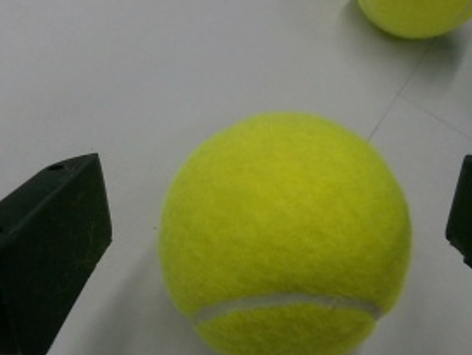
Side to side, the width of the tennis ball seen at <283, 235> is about 5.8 centimeters.
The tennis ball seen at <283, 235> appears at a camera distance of 7.1 centimeters.
